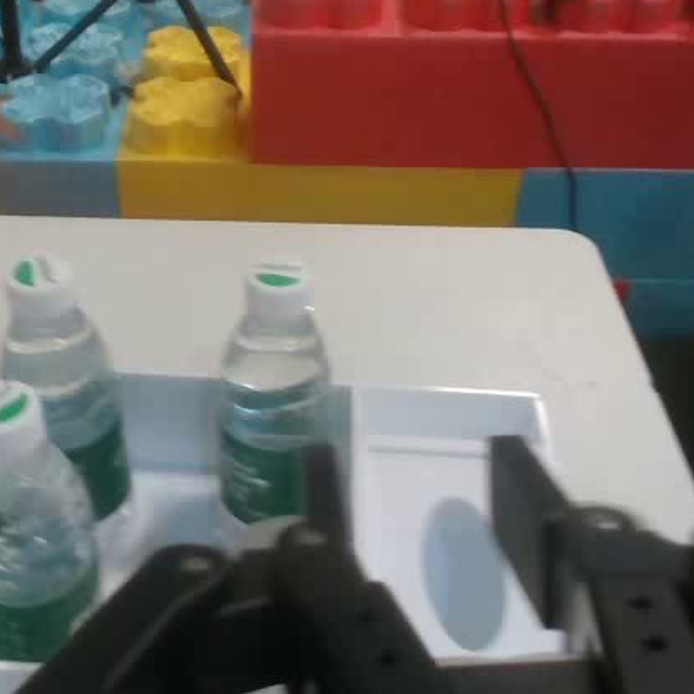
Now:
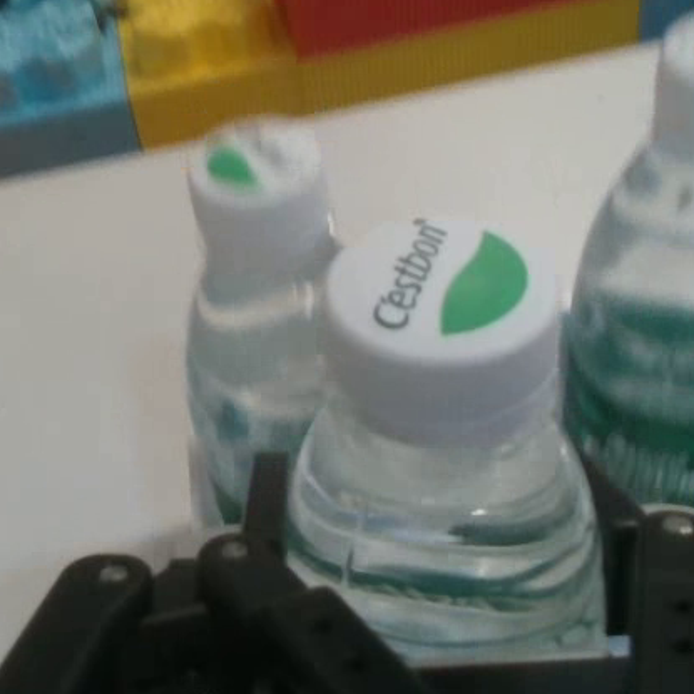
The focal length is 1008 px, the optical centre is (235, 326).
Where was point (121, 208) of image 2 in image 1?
[58, 252]
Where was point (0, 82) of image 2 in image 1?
[22, 130]
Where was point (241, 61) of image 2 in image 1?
[207, 155]
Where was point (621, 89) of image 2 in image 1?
[418, 253]
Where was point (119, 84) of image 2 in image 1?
[113, 150]
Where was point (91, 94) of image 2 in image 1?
[89, 153]
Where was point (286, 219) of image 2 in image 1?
[48, 299]
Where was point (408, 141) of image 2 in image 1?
[264, 254]
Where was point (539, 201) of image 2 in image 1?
[325, 316]
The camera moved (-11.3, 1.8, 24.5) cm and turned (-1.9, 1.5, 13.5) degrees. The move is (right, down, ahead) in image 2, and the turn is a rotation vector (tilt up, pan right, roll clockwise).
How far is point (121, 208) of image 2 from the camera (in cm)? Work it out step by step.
Same point in image 1: (58, 252)
Lens distortion: small
With the camera's turn undone = (58, 252) rotated by (1.9, -1.5, -13.5) degrees = (14, 265)
Parallax in x = 14 - 121 = -107 px
Pixels from centre = 14 - 235 = -221 px
Depth = (focal length · move right - pixels from centre · move ahead) / parallax = (1008 · (-11.3) - (-221) · 24.5) / (-107) = (-11390.4 - (-5414.5)) / (-107) = -5975.9 / (-107) = 55.8 cm
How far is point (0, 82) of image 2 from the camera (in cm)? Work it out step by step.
Same point in image 1: (22, 130)
Lens distortion: small
With the camera's turn undone = (22, 130) rotated by (1.9, -1.5, -13.5) degrees = (-51, 153)
Parallax in y = 153 - 82 = 71 px
Pixels from centre = 153 - 326 = -173 px
Depth = (focal length · move down - pixels from centre · move ahead) / parallax = (1008 · 1.8 - (-173) · 24.5) / 71 = (1814.4 - (-4238.5)) / 71 = 6052.9 / 71 = 85.3 cm
